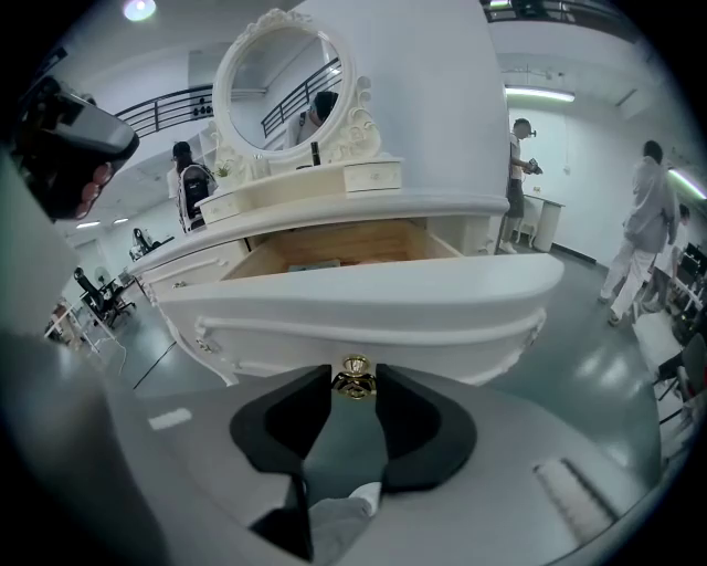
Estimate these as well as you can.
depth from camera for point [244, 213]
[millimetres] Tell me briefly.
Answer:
Point [244, 213] sits 485 millimetres from the camera.
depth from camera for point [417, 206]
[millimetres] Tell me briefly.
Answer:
Point [417, 206] sits 210 millimetres from the camera.
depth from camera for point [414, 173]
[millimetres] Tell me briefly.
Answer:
Point [414, 173] sits 622 millimetres from the camera.
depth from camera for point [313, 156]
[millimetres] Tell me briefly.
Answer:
Point [313, 156] sits 420 millimetres from the camera.
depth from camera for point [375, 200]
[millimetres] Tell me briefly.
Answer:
Point [375, 200] sits 213 millimetres from the camera.
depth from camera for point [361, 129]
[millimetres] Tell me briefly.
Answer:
Point [361, 129] sits 442 millimetres from the camera.
